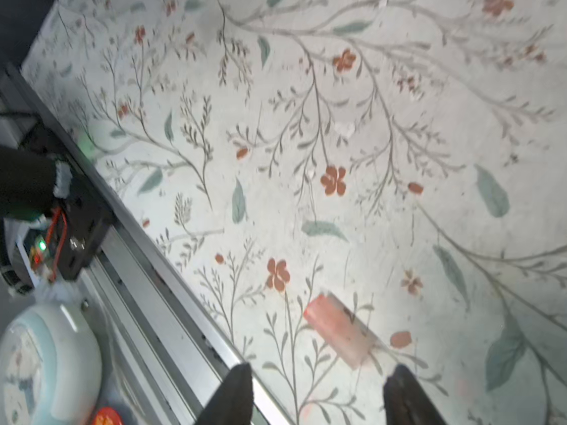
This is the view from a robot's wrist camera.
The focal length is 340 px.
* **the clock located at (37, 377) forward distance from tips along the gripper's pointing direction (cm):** 10.6
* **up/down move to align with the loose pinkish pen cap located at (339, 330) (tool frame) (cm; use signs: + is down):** 4.7
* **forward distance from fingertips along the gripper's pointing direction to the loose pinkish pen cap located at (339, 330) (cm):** 6.0
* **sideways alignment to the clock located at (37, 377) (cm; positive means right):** -20.7
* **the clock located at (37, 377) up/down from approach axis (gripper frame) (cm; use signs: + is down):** 14.1
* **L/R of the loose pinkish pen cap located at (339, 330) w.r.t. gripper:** right
